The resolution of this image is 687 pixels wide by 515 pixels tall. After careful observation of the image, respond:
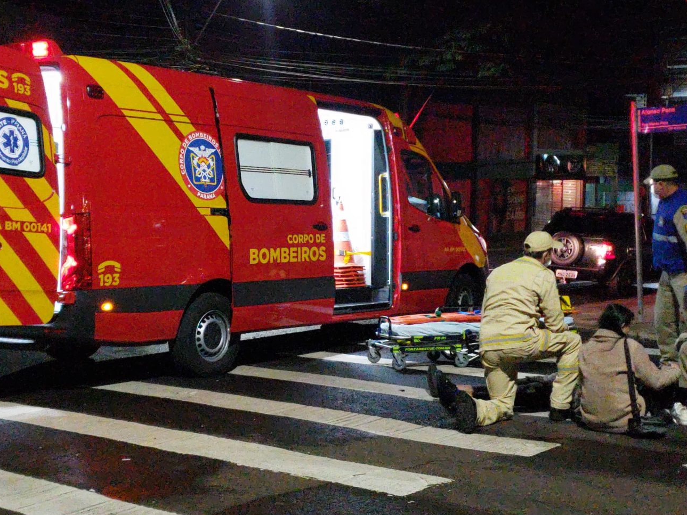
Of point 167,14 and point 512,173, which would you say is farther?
point 512,173

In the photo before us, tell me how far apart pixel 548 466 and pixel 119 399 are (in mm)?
3820

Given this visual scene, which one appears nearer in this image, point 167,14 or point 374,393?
point 374,393

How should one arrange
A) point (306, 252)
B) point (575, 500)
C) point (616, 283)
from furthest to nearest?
point (616, 283)
point (306, 252)
point (575, 500)

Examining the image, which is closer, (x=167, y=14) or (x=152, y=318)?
(x=152, y=318)

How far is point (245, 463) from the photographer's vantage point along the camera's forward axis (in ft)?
20.5

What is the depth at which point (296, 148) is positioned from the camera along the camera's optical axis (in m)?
10.2

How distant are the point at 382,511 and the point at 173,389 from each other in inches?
154

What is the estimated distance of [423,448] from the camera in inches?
264

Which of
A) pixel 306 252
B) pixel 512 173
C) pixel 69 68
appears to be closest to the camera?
pixel 69 68

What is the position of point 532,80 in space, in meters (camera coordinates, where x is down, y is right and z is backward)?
(-6.42, 6.78, -35.69)

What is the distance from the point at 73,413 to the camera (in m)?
7.68

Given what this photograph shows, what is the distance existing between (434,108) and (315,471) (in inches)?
1320

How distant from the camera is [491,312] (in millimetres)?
7329

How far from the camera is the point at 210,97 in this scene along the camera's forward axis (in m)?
9.21

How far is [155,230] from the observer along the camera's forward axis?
854cm

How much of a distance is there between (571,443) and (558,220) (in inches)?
474

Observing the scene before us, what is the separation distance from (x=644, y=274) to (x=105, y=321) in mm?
12868

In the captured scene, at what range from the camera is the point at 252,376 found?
9.51 meters

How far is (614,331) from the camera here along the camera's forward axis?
22.8 ft

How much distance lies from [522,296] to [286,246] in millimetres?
3261

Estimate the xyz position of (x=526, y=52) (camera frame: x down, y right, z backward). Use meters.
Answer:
(-7.11, 6.31, -34.18)

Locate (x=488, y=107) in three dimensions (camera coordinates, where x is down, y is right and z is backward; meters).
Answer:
(-6.21, 5.94, -40.61)
